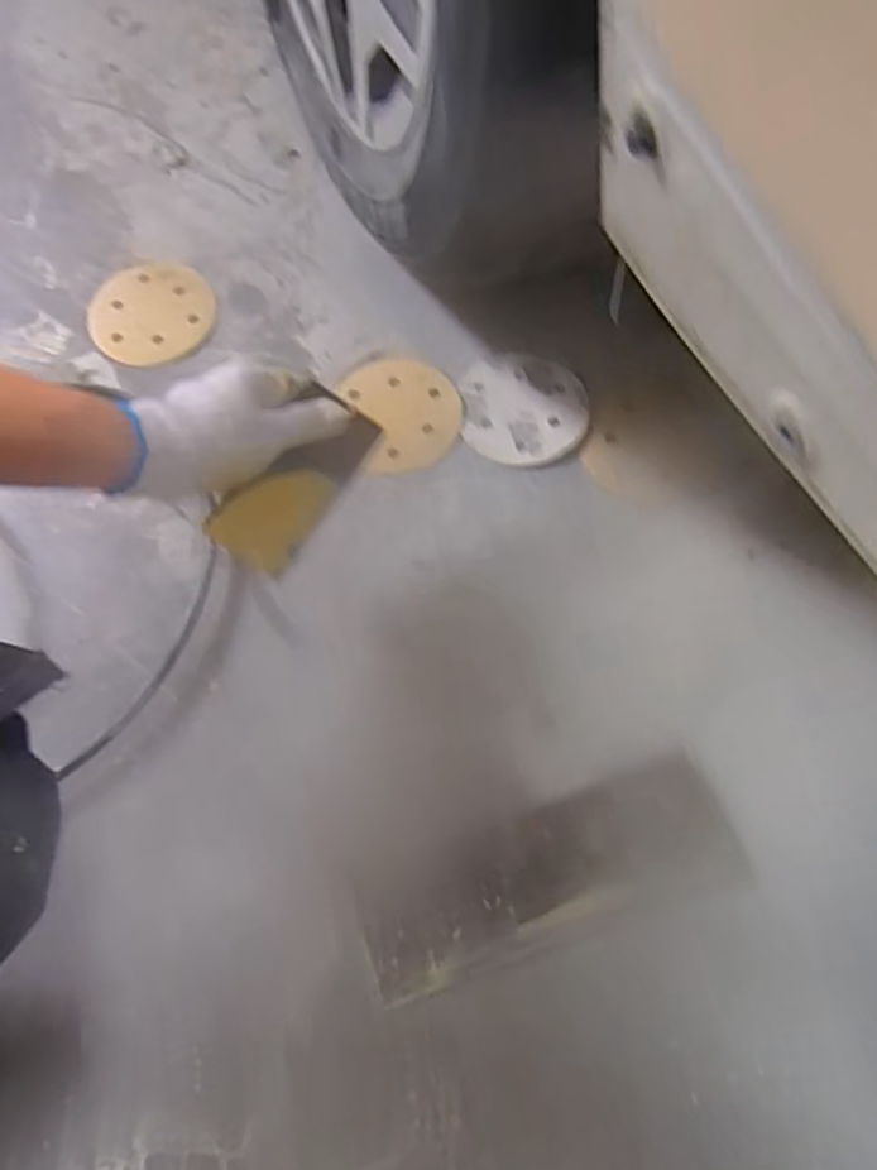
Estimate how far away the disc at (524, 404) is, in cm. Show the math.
Opposite edges: (463, 412), (590, 413)
Real size ≈ 11.4 cm
Apparent size = √((590 − 463)² + (413 − 412)²) = 127 px
Focal length ≈ 800 px
Distance from the camera = focal length × real size / apparent size = 800 × 11.4 / 127 = 71.8 cm
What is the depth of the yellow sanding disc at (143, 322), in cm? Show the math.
Opposite edges: (86, 315), (217, 315)
Real size ≈ 12.7 cm
Apparent size = 217 − 86 = 131 px
Distance from the camera = focal length × real size / apparent size = 800 × 12.7 / 131 = 77.6 cm
